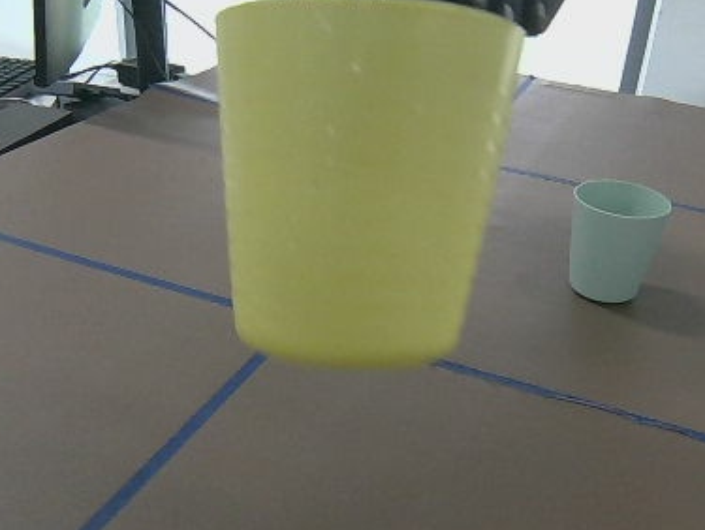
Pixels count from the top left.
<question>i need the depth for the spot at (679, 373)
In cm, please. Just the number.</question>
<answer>62.8</answer>
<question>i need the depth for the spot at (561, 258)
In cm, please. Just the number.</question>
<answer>77.8</answer>
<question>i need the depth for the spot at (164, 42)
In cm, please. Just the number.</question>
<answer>121.1</answer>
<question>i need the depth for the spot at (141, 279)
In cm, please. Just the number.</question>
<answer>69.9</answer>
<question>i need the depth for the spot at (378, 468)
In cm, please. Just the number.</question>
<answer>51.6</answer>
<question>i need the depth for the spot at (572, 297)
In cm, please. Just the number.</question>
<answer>71.7</answer>
